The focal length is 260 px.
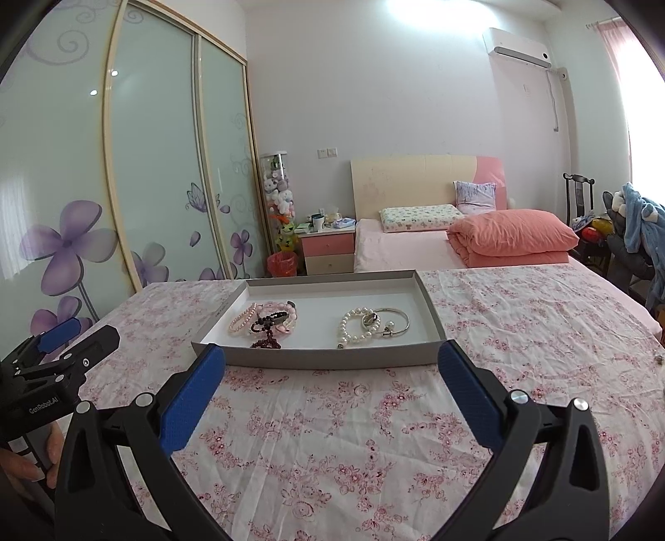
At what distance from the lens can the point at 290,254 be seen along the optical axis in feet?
7.468

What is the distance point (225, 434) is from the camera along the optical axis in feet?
0.680

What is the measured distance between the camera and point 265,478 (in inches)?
6.38

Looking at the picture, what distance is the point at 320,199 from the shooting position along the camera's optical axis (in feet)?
7.732

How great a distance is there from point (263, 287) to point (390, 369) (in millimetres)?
306

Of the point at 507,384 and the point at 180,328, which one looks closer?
the point at 507,384

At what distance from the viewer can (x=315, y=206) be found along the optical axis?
7.831 ft

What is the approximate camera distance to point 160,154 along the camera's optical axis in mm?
1067

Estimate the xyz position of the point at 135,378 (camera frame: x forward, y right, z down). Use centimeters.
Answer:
(27.5, -29.5, 16.2)

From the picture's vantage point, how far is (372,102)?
195.5cm

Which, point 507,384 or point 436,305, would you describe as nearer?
point 507,384

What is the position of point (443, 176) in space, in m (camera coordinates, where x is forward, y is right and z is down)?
(2.061, 1.003, -0.846)

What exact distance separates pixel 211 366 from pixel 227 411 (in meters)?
0.195

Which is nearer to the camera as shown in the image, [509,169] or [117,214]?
[117,214]

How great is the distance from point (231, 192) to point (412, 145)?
1.628 meters

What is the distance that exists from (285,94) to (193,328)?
239.2 cm

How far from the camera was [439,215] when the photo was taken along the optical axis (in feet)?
5.999

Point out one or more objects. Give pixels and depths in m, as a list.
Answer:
- pink bed [419, 246]: 1.563 m
- nightstand [328, 250]: 2.158 m
